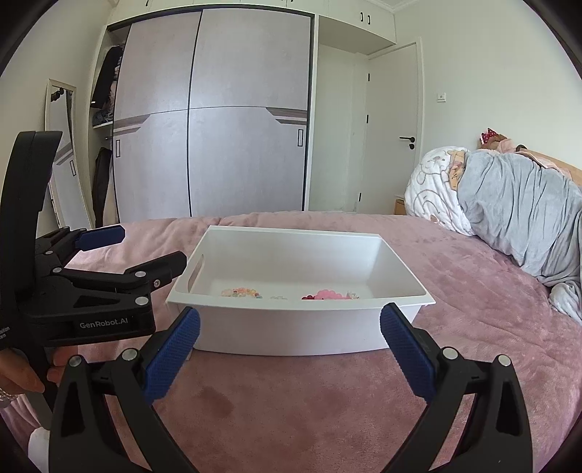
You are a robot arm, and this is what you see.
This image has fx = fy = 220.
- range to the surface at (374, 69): 1.83 metres
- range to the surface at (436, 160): 0.79 metres
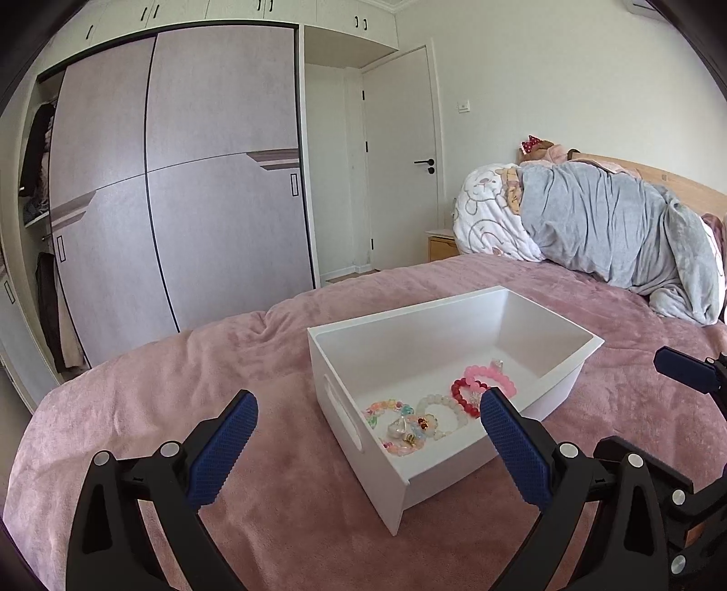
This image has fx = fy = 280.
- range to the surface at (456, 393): 0.32 metres
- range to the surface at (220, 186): 1.25 metres
